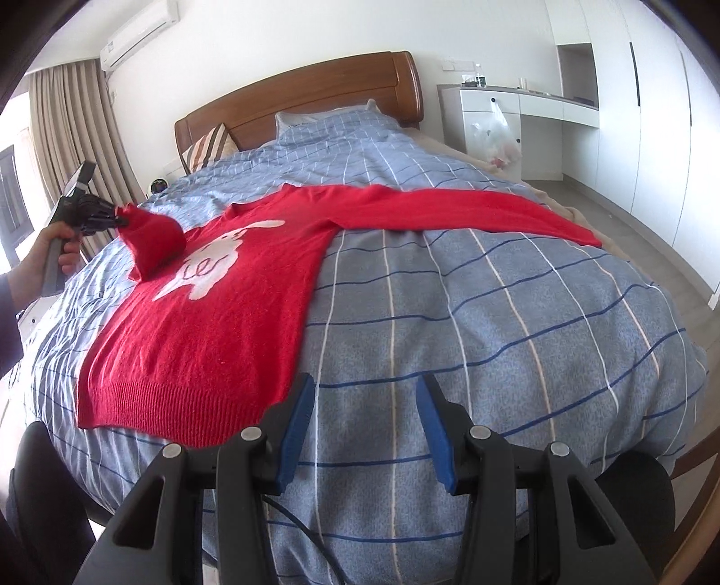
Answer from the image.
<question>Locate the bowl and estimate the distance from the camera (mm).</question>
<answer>Bowl not found</answer>
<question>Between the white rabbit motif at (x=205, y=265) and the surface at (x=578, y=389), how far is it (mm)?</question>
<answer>Roughly 421 millimeters</answer>
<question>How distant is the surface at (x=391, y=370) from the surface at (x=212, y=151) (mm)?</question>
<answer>Roughly 2062 millimeters</answer>
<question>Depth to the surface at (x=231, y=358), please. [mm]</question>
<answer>Roughly 197 millimeters</answer>
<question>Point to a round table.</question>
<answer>Not in this picture</answer>
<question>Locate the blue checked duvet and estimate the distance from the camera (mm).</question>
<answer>(x=495, y=315), 180 millimeters</answer>
